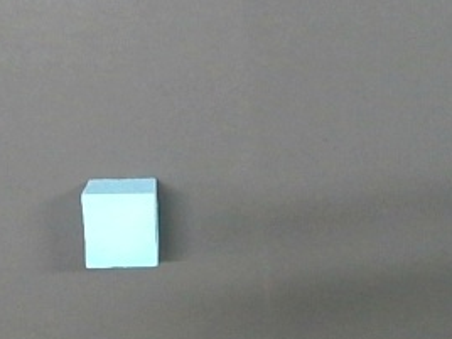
Could you tell me the width of the blue block in centimeters? Digits only.
Answer:
5.9
How far does the blue block lie from the point of view of this shot in centimeters? Digits only.
Answer:
51.7
